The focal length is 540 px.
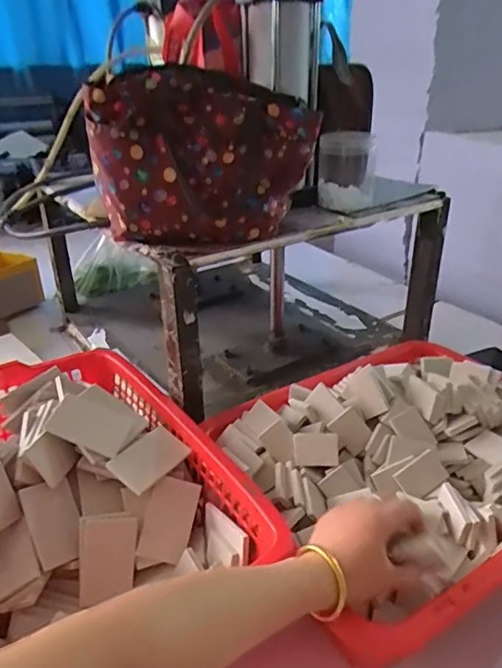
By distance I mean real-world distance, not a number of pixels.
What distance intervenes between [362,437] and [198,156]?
15.68 inches

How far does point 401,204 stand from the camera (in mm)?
796

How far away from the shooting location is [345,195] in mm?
788

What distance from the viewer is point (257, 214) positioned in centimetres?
65.8

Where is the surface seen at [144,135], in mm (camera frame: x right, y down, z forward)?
(-126, -235, 633)

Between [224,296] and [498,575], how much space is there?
0.81m

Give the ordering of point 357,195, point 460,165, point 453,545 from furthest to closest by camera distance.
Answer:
point 460,165 → point 357,195 → point 453,545

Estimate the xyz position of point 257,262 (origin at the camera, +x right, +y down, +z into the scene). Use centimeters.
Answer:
(1.5, -17.3, 130.2)

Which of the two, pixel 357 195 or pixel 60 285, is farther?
pixel 60 285

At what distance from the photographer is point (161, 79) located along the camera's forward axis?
1.914ft

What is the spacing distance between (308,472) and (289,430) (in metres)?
0.06

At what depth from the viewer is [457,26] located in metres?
1.21

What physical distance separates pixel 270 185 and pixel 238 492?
36.0 centimetres

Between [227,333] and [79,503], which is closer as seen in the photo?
[79,503]

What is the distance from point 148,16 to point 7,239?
72.4 cm

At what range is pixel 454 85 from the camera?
4.334 feet

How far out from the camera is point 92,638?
0.982 ft

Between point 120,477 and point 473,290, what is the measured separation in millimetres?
1203

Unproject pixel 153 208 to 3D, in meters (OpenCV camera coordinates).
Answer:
(-0.119, -0.154, 0.657)

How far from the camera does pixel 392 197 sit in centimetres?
83.6

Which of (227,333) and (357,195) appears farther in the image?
(227,333)

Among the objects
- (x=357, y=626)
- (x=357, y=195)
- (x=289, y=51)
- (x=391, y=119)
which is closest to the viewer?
(x=357, y=626)

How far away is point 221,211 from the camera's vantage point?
2.076ft
